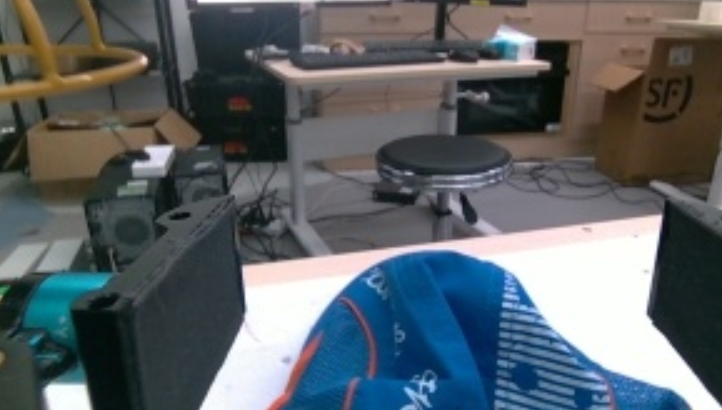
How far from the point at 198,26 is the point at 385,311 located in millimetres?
2821

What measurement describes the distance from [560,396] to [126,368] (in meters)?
0.173

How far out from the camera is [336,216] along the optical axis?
7.011 ft

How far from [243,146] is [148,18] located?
0.841 meters

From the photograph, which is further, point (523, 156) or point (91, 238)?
point (523, 156)

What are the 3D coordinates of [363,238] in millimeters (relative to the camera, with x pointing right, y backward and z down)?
(12, -1933, 120)

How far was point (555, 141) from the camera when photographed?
2.756 m

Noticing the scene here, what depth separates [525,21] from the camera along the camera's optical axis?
2.523 m

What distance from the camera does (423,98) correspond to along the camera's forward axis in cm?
249.0

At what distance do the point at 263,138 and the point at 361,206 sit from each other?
0.776 meters

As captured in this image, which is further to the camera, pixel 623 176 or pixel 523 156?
pixel 523 156

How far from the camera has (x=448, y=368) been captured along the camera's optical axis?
0.188 m

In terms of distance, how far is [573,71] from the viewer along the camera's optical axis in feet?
8.649

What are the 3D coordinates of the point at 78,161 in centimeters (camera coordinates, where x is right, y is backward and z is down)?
(-114.4, -226.1, -17.8)

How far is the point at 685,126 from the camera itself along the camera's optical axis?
2.320m

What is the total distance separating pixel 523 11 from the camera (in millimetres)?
2506

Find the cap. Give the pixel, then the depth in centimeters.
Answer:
[478, 403], 19.1 centimeters

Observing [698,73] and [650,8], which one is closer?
[698,73]
